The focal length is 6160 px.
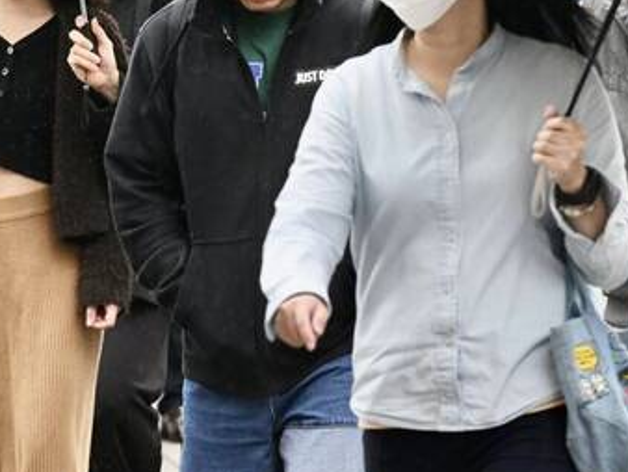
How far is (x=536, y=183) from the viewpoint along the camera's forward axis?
10.4 metres

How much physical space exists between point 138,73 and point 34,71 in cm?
202

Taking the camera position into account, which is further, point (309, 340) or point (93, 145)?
point (93, 145)

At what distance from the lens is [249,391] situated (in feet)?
40.5

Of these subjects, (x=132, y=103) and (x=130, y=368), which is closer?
(x=132, y=103)

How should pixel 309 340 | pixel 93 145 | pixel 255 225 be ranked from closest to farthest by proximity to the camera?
pixel 309 340, pixel 255 225, pixel 93 145

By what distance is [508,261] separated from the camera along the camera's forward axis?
10.4 m

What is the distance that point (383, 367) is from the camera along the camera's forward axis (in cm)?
1047

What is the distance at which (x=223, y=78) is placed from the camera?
12614mm

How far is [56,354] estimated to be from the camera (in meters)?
14.9

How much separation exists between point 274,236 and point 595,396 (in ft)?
1.99

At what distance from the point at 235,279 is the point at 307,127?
5.45 feet

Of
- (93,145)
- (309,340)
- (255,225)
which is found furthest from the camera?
(93,145)

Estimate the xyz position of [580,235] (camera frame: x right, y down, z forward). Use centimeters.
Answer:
(44, 0, 1028)

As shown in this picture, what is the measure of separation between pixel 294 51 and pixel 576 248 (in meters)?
2.45

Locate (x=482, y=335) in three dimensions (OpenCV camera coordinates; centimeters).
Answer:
(28, 17, 1033)

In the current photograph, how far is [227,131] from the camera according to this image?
12537mm

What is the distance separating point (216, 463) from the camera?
1249 centimetres

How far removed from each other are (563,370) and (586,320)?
12cm

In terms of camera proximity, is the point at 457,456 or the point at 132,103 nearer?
the point at 457,456

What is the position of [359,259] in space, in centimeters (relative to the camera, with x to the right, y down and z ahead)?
(8, 4, 1072)

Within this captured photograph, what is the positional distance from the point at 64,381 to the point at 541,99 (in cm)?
449

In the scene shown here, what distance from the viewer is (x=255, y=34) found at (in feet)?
42.0
